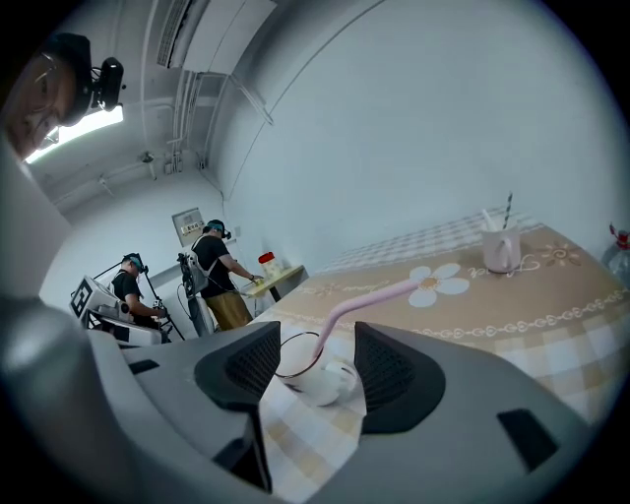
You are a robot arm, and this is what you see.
Find which of the spot at pixel column 276, row 130 and the spot at pixel column 203, row 184 lies farther from the camera.
Options: the spot at pixel column 203, row 184 | the spot at pixel column 276, row 130
the spot at pixel column 203, row 184
How far does the camera sit from the spot at pixel column 424, row 219?
Options: 33.7 centimeters | 68.7 centimeters
68.7 centimeters
How far away from the viewer does the spot at pixel column 317, row 312 sit?
Options: 44.3 centimeters | 137.7 centimeters | 242.8 centimeters | 78.1 centimeters
44.3 centimeters
closer to camera: the spot at pixel column 312, row 250 or the spot at pixel column 343, row 373?
Options: the spot at pixel column 312, row 250 | the spot at pixel column 343, row 373
the spot at pixel column 343, row 373
Please estimate how far the spot at pixel column 317, row 312 lies from the spot at pixel column 424, row 219.
Options: 73.4 centimeters | 37.4 centimeters | 143.9 centimeters
73.4 centimeters
does the spot at pixel column 231, row 228 sit further than 110 centimeters away from the lens
Options: No | Yes
Yes
Could you tell me how far apart the spot at pixel column 312, row 250 and the spot at pixel column 343, row 373 really are?
Options: 229.6 centimeters | 68.2 centimeters | 421.4 centimeters | 125.1 centimeters
125.1 centimeters
Distance from the spot at pixel column 203, row 184 to the spot at pixel column 276, row 130?
Options: 676.6 centimeters | 453.1 centimeters | 203.2 centimeters | 303.4 centimeters
203.2 centimeters
